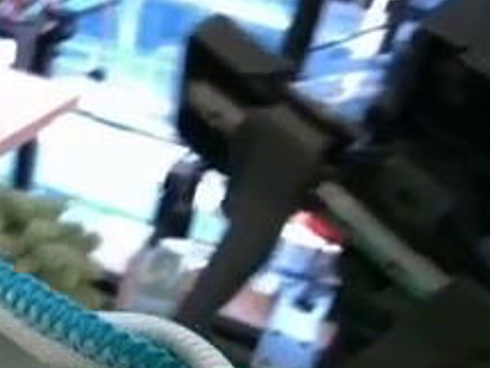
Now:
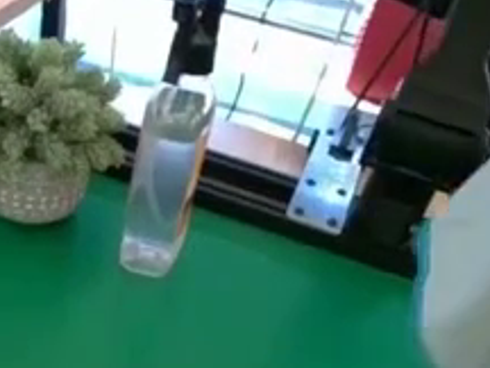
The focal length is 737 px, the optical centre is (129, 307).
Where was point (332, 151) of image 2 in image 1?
[294, 303]
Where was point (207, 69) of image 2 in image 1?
[185, 233]
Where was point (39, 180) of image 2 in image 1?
hidden
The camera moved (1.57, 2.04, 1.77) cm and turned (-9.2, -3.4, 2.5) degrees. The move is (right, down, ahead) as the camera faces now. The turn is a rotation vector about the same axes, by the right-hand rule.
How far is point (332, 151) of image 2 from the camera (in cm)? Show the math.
In image 1: (294, 303)
Lens distortion: small
With the camera's turn undone = (294, 303) rotated by (9.2, 3.4, -2.5) degrees = (341, 174)
Disparity in y = 174 − 151 = 23 px
Pixels from centre = 174 − 307 = -133 px
Depth = (focal length × move down − pixels from centre × move ahead) / disparity = (737 × 2.04 − (-133) × 1.77) / 23 = (1503.48 − (-235.41)) / 23 = 1738.89 / 23 = 75.6 cm
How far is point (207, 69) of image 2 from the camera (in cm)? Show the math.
In image 1: (185, 233)
Lens distortion: small
With the camera's turn undone = (185, 233) rotated by (9.2, 3.4, -2.5) degrees = (226, 106)
Disparity in y = 106 − 69 = 37 px
Pixels from centre = 106 − 307 = -201 px
Depth = (focal length × move down − pixels from centre × move ahead) / disparity = (737 × 2.04 − (-201) × 1.77) / 37 = (1503.48 − (-355.77)) / 37 = 1859.25 / 37 = 50.2 cm
